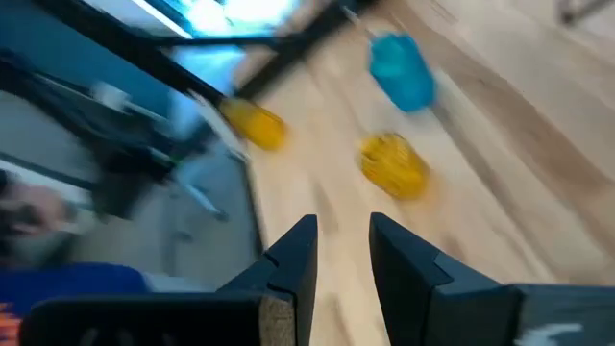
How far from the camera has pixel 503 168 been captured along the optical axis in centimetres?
33.6

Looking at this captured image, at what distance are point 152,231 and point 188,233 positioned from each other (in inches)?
21.05

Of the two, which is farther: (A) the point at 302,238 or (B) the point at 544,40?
(B) the point at 544,40

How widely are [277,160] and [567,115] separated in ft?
1.336

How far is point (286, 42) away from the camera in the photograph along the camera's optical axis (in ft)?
1.896

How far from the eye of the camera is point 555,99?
1.075 feet

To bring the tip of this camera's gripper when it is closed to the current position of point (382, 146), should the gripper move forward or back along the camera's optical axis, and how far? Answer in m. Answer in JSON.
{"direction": "forward", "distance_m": 0.218}

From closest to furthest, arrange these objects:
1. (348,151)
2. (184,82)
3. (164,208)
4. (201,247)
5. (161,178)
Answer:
(348,151)
(184,82)
(161,178)
(201,247)
(164,208)

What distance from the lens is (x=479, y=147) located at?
358 mm

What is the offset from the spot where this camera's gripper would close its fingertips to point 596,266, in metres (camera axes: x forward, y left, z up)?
(0.157, -0.233, -0.063)

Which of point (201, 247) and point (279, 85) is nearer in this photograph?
point (279, 85)

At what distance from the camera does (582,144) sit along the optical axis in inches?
11.82

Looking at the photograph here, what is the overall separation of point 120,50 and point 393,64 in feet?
1.451

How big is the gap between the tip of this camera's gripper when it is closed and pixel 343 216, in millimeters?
332

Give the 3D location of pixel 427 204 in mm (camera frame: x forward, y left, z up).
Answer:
(372, -137, -38)

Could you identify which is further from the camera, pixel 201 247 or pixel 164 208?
pixel 164 208

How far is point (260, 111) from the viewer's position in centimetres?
53.5

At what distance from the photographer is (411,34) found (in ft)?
1.563

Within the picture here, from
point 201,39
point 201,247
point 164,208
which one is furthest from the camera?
point 164,208

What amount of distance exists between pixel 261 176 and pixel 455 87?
0.344 metres

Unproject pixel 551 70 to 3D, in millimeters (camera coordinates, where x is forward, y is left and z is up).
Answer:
(340, -262, 112)

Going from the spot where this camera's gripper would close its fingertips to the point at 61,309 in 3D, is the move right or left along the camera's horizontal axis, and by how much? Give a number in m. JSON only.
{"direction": "left", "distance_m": 0.040}

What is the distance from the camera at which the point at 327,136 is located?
1.669 ft

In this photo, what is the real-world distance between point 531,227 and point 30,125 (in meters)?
2.411

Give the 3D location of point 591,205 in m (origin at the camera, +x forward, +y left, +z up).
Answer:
(0.282, -0.254, -0.030)

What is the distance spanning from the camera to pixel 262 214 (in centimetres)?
53.4

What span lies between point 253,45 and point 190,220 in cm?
185.8
